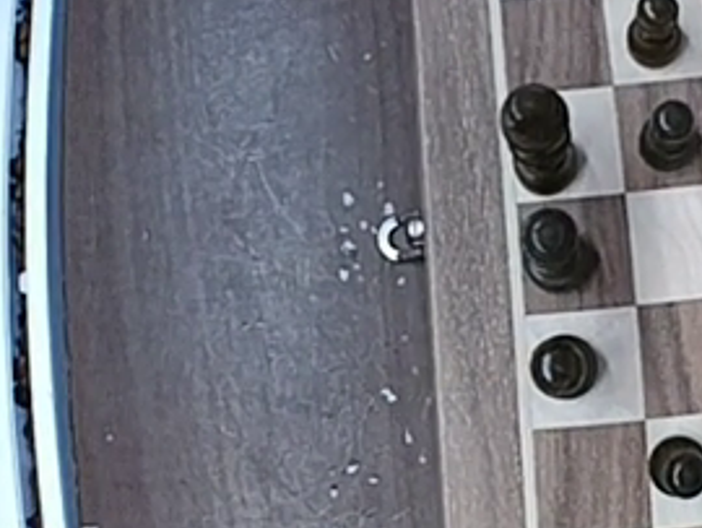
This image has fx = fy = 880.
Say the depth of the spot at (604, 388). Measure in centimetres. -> about 22.5 cm
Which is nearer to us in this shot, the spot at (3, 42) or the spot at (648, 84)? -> the spot at (648, 84)
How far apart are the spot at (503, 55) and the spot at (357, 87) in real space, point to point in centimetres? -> about 5.5 cm
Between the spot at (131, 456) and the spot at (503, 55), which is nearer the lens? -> the spot at (503, 55)
